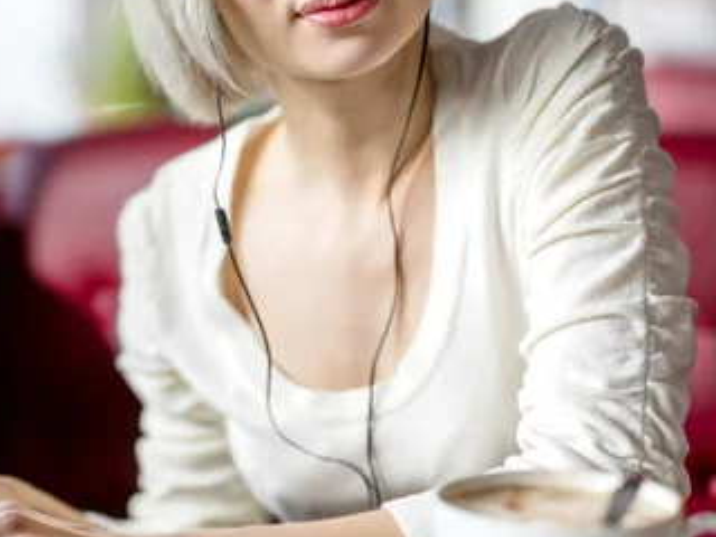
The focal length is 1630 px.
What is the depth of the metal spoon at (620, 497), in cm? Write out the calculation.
Opposite edges: (636, 473), (609, 527)
Real size across the line of sight ~ 3.1 cm
Size in the image = sqrt((636 - 609)**2 + (527 - 473)**2) = 60 px
Depth = focal length * real size / size in the image = 1630 * 3.1 / 60 = 84.2 cm
